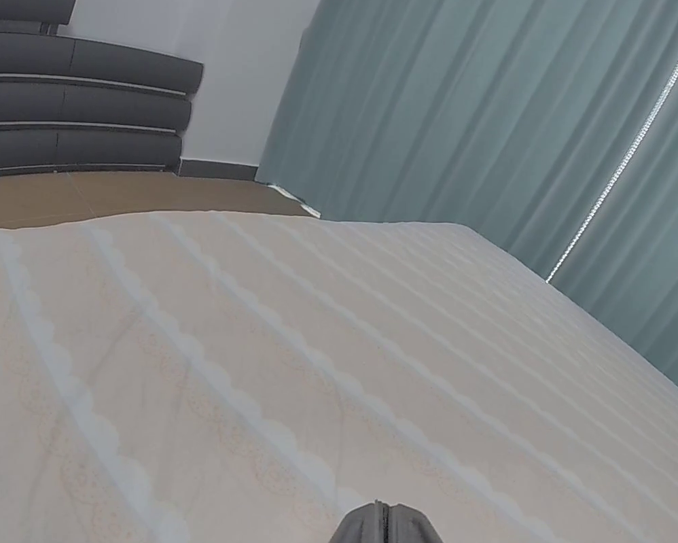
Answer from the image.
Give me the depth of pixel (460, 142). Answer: 55.1in
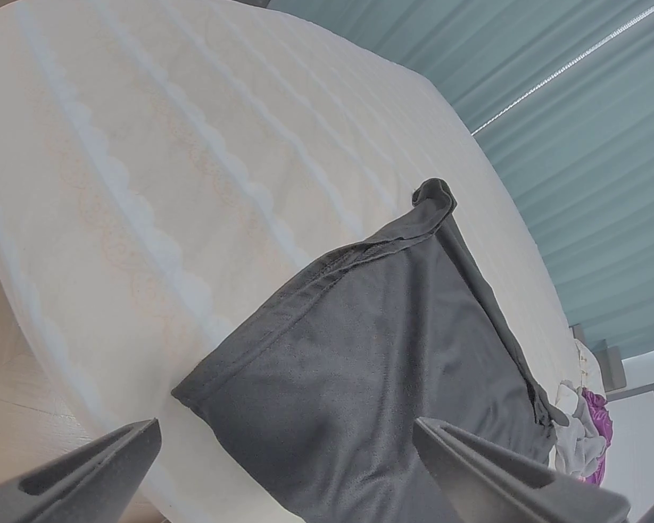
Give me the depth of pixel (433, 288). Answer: 11.2in
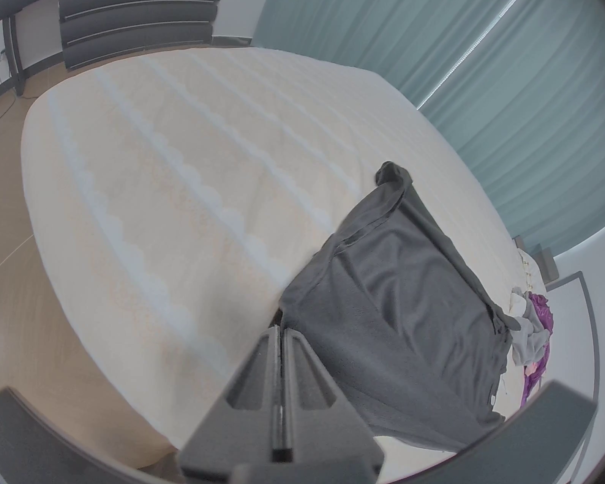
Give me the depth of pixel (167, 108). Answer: 6.5in
